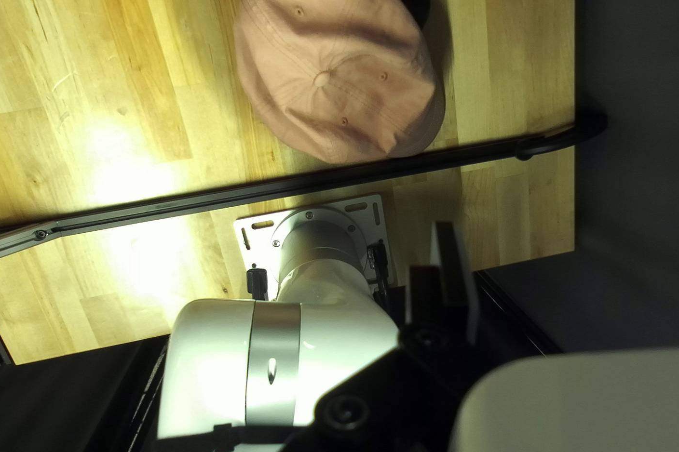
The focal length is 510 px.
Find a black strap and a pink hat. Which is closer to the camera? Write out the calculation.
Black strap: pixel (188, 447), depth ≈ 33.8 cm
Pink hat: pixel (333, 62), depth ≈ 44.2 cm
Depths: 33.8 < 44.2
Closer to the camera: black strap
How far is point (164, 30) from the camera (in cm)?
55.4
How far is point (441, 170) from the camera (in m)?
0.66
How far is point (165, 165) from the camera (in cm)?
60.6
